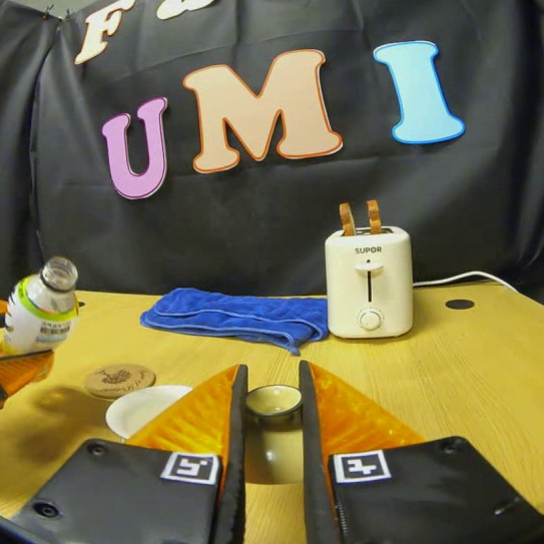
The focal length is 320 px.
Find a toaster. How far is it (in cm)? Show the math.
Position in the image: (371, 281)
Edge pixels: (324, 271), (411, 268)
Span in the image = √((411 - 324)² + (271 - 268)²) = 87 px
Physical span ≈ 12.3 cm
Distance from the camera = focal length · physical span / span in the image = 320 · 12.3 / 87 = 45.2 cm
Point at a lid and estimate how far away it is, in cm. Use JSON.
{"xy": [273, 406], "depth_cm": 11.4}
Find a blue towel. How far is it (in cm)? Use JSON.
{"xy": [234, 317], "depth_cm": 51.2}
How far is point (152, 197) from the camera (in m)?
0.864
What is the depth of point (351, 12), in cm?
68.8
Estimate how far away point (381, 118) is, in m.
0.679
